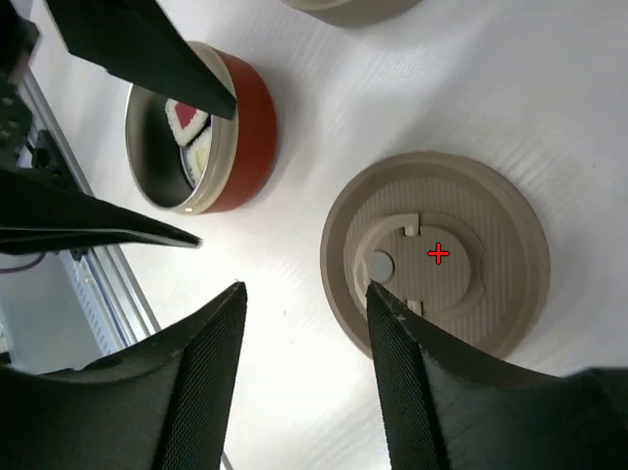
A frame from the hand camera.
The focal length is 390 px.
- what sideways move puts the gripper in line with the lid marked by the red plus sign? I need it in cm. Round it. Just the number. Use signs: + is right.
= 6
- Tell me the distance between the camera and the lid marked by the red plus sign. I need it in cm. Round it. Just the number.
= 18
